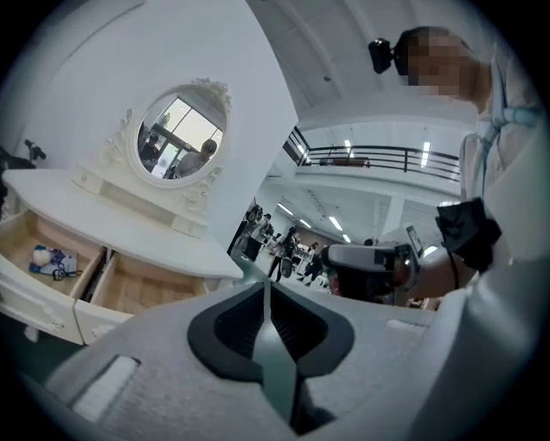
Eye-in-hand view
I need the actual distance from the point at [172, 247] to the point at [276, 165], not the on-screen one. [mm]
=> 2775 millimetres
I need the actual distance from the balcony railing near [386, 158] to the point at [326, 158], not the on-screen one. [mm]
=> 1431 millimetres
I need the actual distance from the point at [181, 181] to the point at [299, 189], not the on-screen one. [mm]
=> 3797 millimetres
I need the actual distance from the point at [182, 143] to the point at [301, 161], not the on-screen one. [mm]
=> 3301 millimetres
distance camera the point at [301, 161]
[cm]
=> 338.5 centimetres
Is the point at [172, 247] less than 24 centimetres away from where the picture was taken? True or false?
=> false
